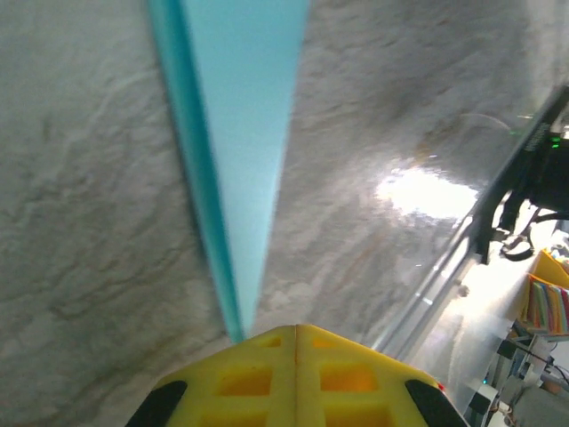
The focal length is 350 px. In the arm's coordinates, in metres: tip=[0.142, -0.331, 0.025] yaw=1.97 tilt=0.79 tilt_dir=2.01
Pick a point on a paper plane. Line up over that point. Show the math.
Paper plane: at (244, 132)
Going straight down, the gripper lands at: (254, 316)
Offset right in the image ≈ -0.001 m
Offset up in the image ≈ 0.055 m
Image right, in the arm's axes = (cos(yaw), sin(yaw)) = (cos(1.97), sin(1.97)) = (-0.389, 0.921)
Image up, in the arm's axes = (-sin(yaw), cos(yaw)) = (-0.921, -0.389)
Move = offset right × image right + offset up × image up = -0.001 × (-0.389, 0.921) + 0.055 × (-0.921, -0.389) = (-0.050, -0.022) m
New position = tip + move = (0.142, -0.331) + (-0.050, -0.022) = (0.092, -0.353) m
Length of the move = √((-0.050)² + (-0.022)²) = 0.055 m
Already lined up (within 0.02 m)? 0.055 ≥ 0.02, so no
